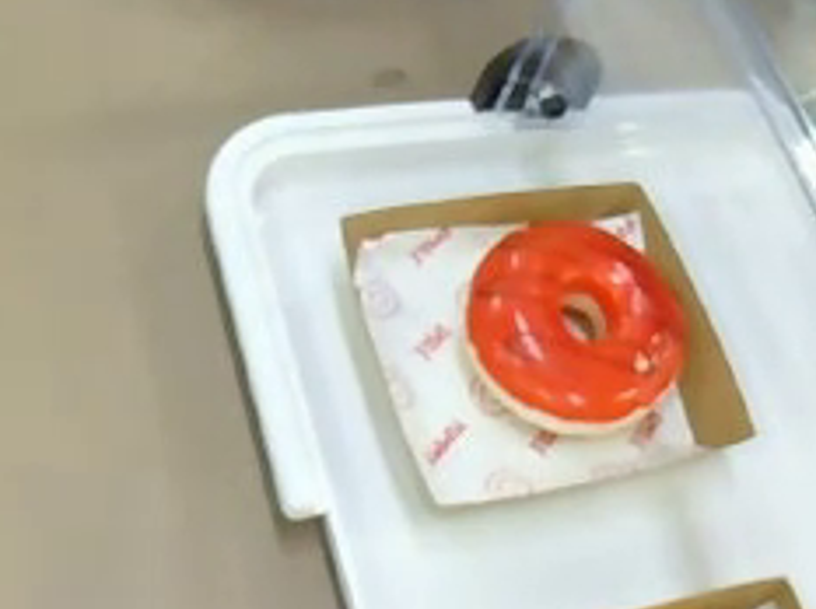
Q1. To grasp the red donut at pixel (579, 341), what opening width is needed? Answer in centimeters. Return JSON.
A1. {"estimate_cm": 8.8}

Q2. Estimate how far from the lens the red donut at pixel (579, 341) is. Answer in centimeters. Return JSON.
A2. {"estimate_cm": 49.5}

